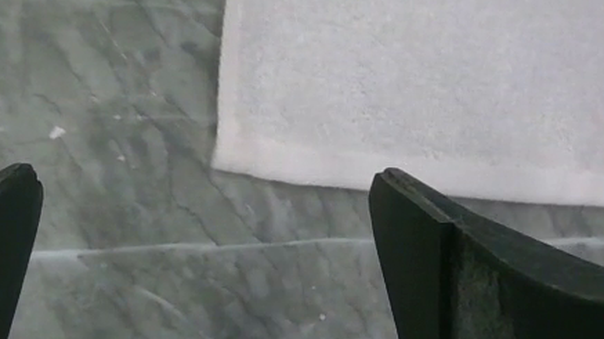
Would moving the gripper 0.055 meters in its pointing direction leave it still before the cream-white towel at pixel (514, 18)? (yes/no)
yes

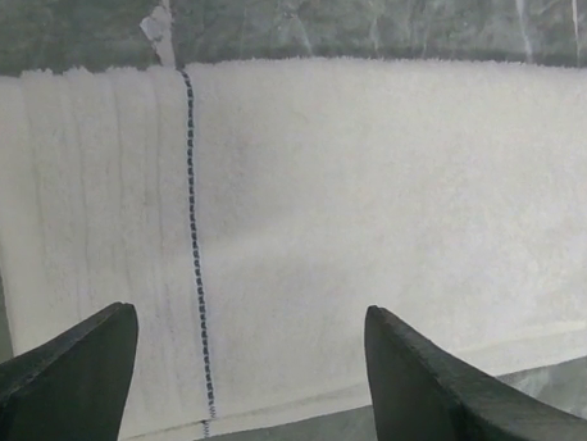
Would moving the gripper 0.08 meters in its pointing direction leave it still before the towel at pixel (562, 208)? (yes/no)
yes

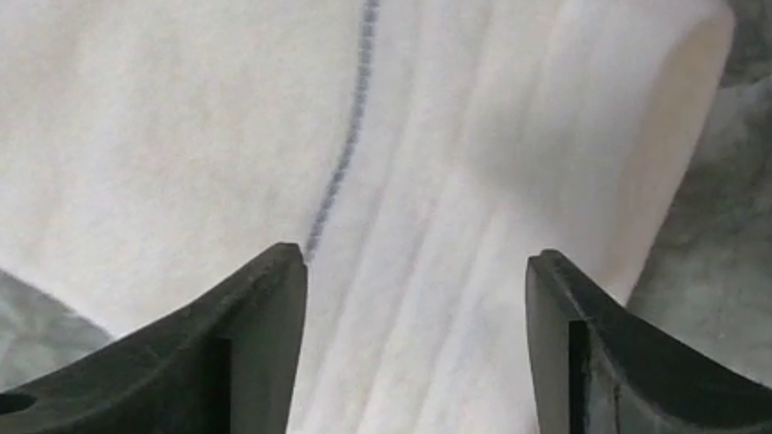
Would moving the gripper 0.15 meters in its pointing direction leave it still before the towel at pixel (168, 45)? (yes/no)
no

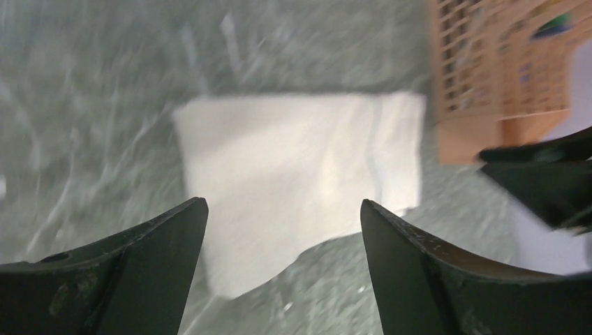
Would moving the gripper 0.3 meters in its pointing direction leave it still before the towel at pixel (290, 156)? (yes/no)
no

